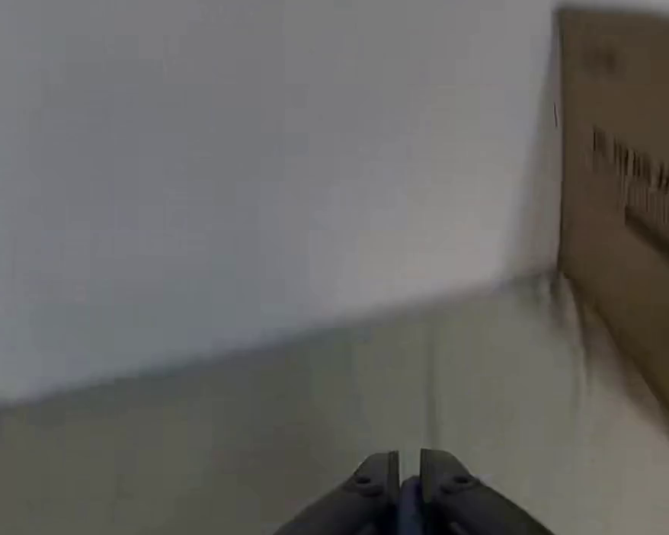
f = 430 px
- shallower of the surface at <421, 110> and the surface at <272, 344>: surface at <421, 110>
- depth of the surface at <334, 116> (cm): 58.3
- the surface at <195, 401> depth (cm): 65.4
